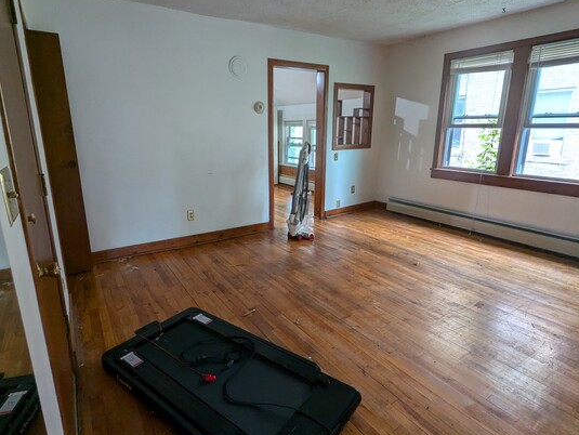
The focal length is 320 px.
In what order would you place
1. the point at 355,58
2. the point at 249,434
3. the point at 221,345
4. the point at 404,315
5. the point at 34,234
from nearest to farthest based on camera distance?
the point at 34,234
the point at 249,434
the point at 221,345
the point at 404,315
the point at 355,58

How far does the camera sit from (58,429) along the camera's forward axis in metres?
1.01

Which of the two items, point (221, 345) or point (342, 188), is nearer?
point (221, 345)

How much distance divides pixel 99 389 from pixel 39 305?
3.51 ft

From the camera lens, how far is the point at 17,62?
135 centimetres

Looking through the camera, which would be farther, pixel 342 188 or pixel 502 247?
pixel 342 188

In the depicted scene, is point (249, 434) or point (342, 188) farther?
point (342, 188)

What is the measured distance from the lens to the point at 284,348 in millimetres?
1852

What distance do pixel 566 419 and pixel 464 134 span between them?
3.50 m

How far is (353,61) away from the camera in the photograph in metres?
4.58

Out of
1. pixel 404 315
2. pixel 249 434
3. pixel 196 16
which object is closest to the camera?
pixel 249 434

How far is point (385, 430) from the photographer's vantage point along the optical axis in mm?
1505

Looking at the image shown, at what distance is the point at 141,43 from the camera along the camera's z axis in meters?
2.98

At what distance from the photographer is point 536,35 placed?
3.39m

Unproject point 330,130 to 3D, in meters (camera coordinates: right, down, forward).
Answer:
(0.60, -1.28, 4.61)

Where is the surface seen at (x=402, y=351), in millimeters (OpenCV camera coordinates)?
(701, 832, 2022)

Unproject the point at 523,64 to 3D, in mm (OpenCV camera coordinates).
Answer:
(2584, -1702, 3513)

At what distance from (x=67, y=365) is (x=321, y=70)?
4172 millimetres

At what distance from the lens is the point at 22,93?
1376 mm

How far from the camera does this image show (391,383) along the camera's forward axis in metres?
1.77

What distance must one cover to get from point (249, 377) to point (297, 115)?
20.1ft

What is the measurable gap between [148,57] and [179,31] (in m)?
0.43

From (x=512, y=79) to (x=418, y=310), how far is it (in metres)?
3.00
